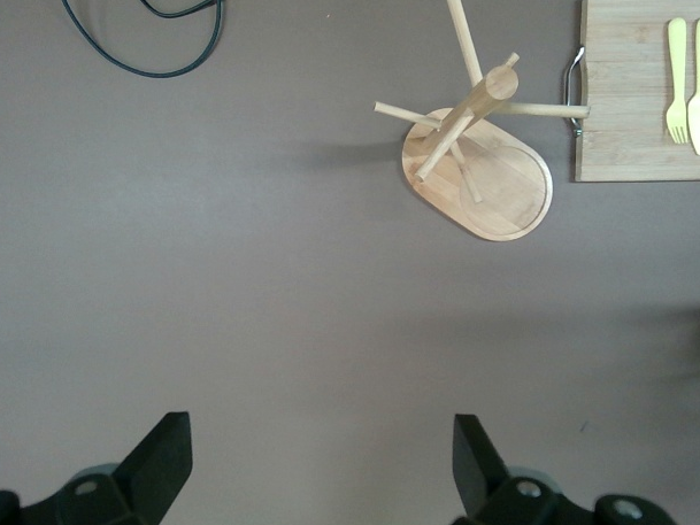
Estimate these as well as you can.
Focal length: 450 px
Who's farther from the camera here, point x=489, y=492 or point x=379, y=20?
point x=379, y=20
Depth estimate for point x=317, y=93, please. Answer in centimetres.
approximately 60.7cm
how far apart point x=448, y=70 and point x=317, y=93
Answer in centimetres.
approximately 18.0cm
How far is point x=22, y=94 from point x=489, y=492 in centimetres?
approximately 74.5cm
